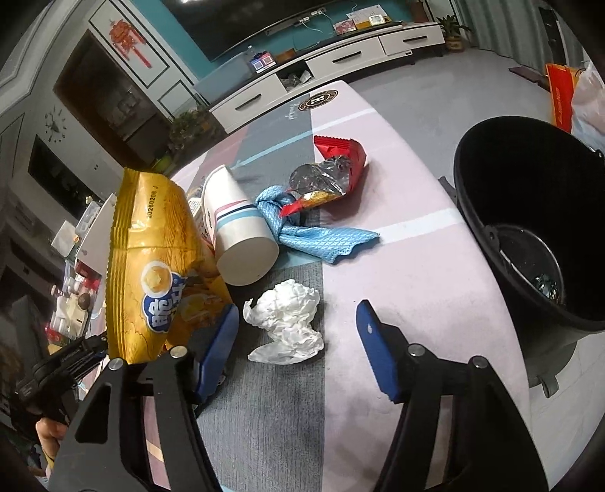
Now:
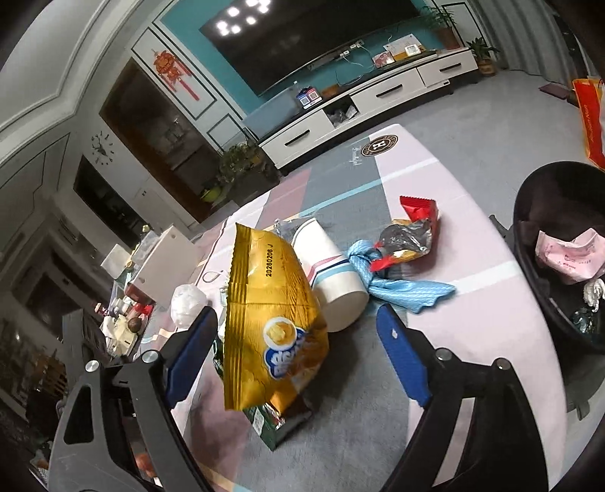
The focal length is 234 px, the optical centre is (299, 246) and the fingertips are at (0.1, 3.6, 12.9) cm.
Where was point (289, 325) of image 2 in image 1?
[165, 270]
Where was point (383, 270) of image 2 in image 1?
[295, 216]
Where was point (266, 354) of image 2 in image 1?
[144, 303]
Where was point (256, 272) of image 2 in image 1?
[139, 215]
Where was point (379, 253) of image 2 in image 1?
[292, 198]
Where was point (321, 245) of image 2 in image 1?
[226, 190]
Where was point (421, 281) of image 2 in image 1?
[339, 228]
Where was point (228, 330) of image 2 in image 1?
[110, 277]
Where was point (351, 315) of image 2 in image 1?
[261, 267]
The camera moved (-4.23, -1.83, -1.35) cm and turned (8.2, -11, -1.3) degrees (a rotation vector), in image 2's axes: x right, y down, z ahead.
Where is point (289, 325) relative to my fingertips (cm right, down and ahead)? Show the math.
Same point in image 1: (165, 270)
Lens distortion: too large to triangulate
Estimated depth ≈ 12.7 cm
Right of the camera ≈ -0.6 cm
Down from the camera ≈ 4.5 cm
From the fingertips = (right, down, depth) - fingertips = (-0.6, 4.5, 12.7) - (0.1, 3.6, 12.9) = (-0.7, 0.9, -0.2) cm
Between the fingers? yes
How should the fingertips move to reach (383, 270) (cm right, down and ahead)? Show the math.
Same point in image 1: (295, 216)
Lens distortion: too large to triangulate
Estimated depth ≈ 21.1 cm
Right of the camera ≈ 8.0 cm
Down from the camera ≈ 2.2 cm
From the fingertips = (right, down, depth) - fingertips = (8.0, 2.2, 21.1) - (0.1, 3.6, 12.9) = (7.9, -1.4, 8.2) cm
Between the fingers? no
